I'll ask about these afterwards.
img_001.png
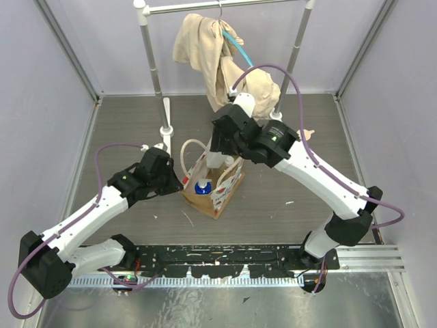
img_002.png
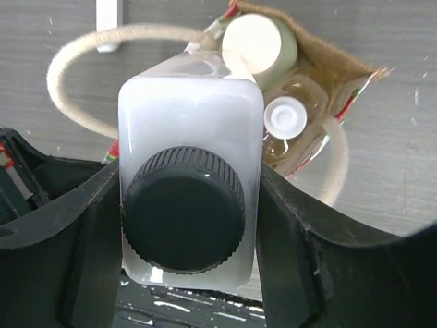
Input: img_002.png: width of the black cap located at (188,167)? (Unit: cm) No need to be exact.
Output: 3
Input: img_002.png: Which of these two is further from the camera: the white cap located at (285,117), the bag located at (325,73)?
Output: bag
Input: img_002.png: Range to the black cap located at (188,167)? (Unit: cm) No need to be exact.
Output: 10
